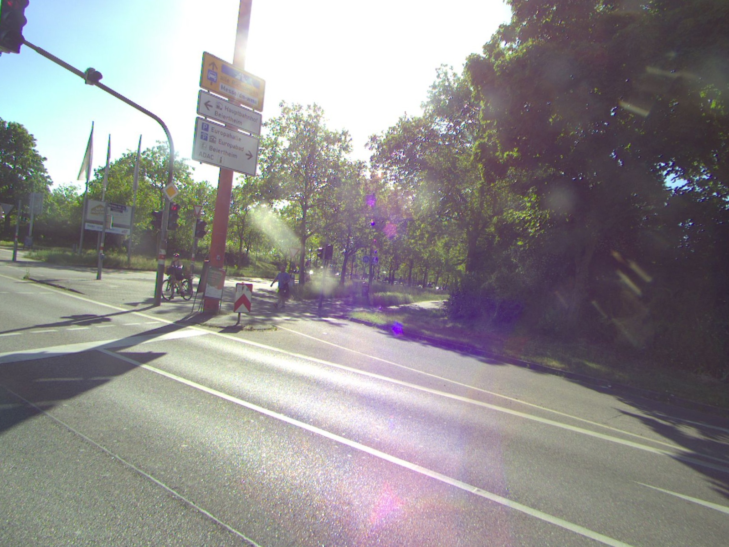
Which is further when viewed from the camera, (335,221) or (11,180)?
(11,180)

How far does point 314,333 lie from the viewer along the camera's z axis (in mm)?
12445

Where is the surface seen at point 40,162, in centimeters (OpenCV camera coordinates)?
(-4162, -1374, 5936)

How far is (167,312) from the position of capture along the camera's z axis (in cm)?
1314

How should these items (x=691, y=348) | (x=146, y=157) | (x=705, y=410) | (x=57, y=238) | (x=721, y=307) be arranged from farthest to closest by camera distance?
(x=57, y=238)
(x=146, y=157)
(x=721, y=307)
(x=691, y=348)
(x=705, y=410)

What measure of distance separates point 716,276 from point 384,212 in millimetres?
20132

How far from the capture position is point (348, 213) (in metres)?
36.2

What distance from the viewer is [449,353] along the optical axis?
39.8ft

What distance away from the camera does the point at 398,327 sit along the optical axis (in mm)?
15546

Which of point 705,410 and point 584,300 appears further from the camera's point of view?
point 584,300

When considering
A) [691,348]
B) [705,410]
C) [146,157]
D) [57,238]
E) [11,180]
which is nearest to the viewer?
[705,410]

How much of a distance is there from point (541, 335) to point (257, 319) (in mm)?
9019

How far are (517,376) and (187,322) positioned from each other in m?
8.28

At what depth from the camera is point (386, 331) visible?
15536mm

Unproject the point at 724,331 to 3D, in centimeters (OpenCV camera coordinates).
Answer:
(882, 137, 1076)

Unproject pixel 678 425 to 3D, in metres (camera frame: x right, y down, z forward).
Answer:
(4.98, 2.31, 6.95)

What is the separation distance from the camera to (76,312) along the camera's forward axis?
10.6 metres

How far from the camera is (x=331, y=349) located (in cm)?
1008

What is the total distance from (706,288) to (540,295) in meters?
5.07

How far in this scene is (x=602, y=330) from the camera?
1292cm

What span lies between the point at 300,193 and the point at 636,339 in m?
27.6

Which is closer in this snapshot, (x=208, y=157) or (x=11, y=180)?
(x=208, y=157)

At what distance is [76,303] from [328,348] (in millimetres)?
7488
